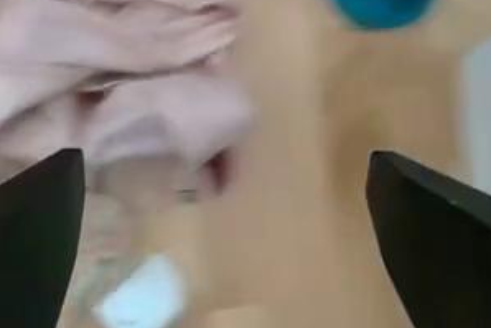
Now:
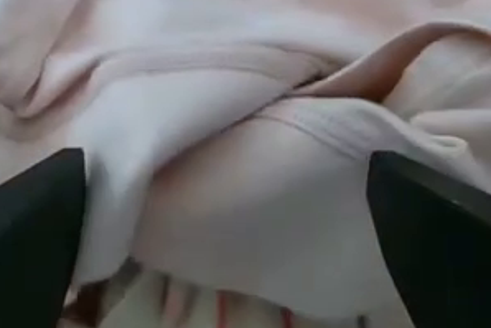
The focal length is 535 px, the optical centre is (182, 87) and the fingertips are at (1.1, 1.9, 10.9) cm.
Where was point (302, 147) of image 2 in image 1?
[82, 114]
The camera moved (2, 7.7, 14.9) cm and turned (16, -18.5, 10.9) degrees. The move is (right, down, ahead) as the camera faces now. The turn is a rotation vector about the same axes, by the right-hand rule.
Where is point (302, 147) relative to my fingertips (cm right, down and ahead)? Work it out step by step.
Match in image 1: (82, 114)
Lens distortion: small
Without the rotation = (82, 114) rotated by (-16, 18.5, -10.9) degrees = (278, 273)
Parallax in y = 273 − 147 = 126 px
Pixels from centre = 273 − 87 = 186 px
Depth = (focal length × move down − pixels from centre × move ahead) / parallax = (535 × 7.7 − 186 × 14.9) / 126 = (4119.5 − 2771.4) / 126 = 1348.1 / 126 = 10.7 cm
Right of the camera = (x − centre x) × depth / focal length = (302 − 182) × 10.7 / 535 = 2.4 cm
Down from the camera = (y − centre y) × depth / focal length = (147 − 87) × 10.7 / 535 = 1.2 cm
From the fingertips = (right, down, depth) − fingertips = (2.4, 1.2, 10.7) − (1.1, 1.9, 10.9) = (1.3, -0.7, -0.2) cm
Is that point where the fingertips would close? yes
